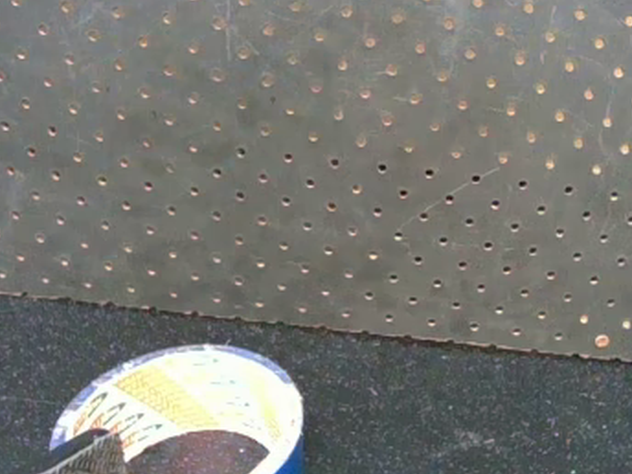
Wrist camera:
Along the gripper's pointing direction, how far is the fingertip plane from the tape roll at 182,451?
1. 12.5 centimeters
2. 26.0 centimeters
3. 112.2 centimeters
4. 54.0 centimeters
1. 12.5 centimeters
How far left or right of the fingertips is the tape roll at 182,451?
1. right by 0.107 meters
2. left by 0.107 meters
2. left by 0.107 meters
